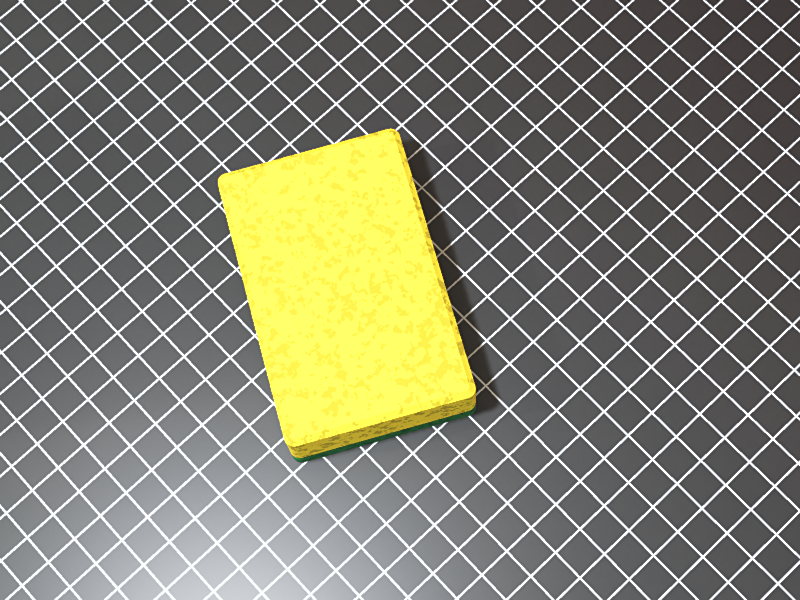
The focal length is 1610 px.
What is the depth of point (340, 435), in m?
0.51
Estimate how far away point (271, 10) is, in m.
0.58
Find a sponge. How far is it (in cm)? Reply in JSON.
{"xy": [347, 296], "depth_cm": 51.7}
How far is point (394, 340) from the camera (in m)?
0.51
